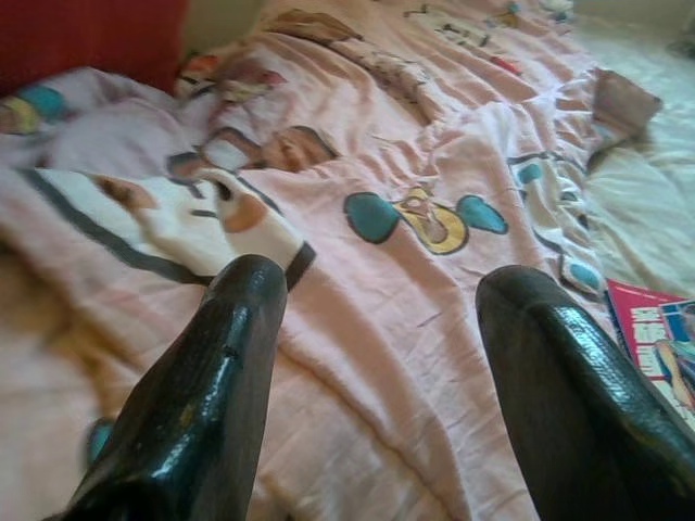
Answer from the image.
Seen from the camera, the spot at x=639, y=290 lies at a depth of 396 mm.
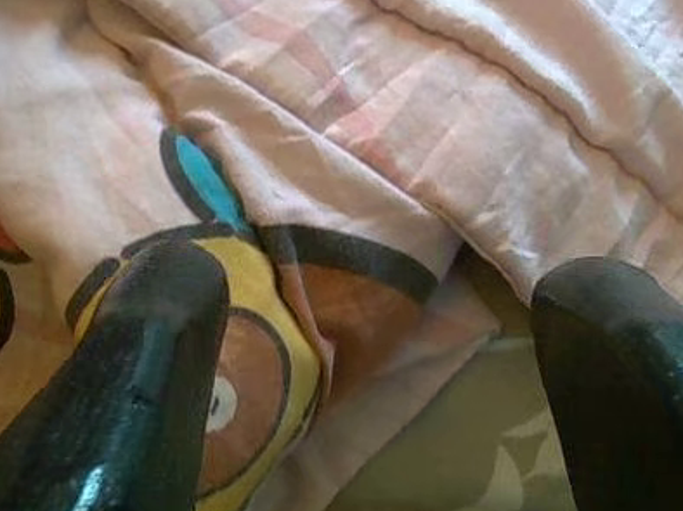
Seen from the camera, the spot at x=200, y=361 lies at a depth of 84 mm.
